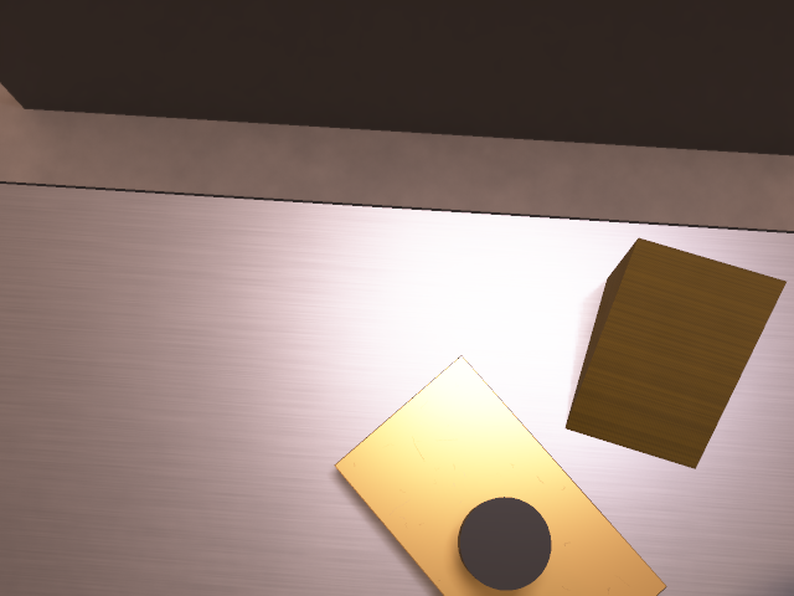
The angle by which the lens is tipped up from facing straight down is 12 degrees.
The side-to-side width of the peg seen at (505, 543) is 1.6 inches.
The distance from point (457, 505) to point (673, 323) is 5.3 inches.
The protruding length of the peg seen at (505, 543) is 1.1 inches.
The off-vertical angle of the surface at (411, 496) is 90 degrees.
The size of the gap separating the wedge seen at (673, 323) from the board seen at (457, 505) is 0.7 inches.
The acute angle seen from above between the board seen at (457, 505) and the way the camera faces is 37 degrees.
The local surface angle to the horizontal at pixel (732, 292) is 45 degrees.
